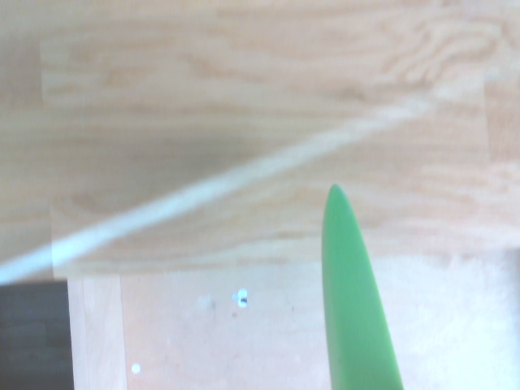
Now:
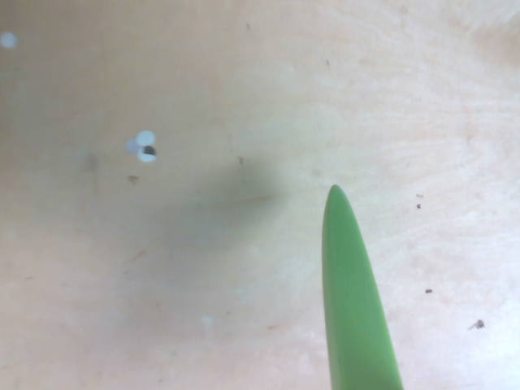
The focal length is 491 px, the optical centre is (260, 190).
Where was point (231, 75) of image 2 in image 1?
[290, 261]
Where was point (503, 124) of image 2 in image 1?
[435, 298]
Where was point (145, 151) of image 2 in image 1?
[241, 300]
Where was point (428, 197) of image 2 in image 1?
[393, 335]
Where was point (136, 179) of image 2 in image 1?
[236, 315]
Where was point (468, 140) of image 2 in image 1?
[416, 305]
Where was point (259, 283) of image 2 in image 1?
[299, 376]
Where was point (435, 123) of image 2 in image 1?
[399, 295]
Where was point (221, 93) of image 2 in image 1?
[284, 271]
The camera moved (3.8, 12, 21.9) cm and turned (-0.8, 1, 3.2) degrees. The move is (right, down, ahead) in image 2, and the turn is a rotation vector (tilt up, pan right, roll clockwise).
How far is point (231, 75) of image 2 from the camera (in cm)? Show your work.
Match in image 1: (290, 261)
Lens distortion: small
With the camera's turn undone = (290, 261) rotated by (0.8, -1, -3.2) degrees = (285, 252)
Disparity in y = 252 − 75 = 177 px
Pixels from centre = 252 − 190 = 62 px
Depth = (focal length × move down − pixels from centre × move ahead) ÷ disparity = (491 × 12 − 62 × 21.9) ÷ 177 = (5892 − 1357.8) ÷ 177 = 4534.2 ÷ 177 = 25.6 cm
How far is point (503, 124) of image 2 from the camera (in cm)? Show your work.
Match in image 1: (435, 298)
Lens distortion: small
With the camera's turn undone = (435, 298) rotated by (0.8, -1, -3.2) degrees = (430, 281)
Disparity in y = 281 − 124 = 157 px
Pixels from centre = 281 − 190 = 91 px
Depth = (focal length × move down − pixels from centre × move ahead) ÷ disparity = (491 × 12 − 91 × 21.9) ÷ 157 = (5892 − 1992.9) ÷ 157 = 3899.1 ÷ 157 = 24.8 cm
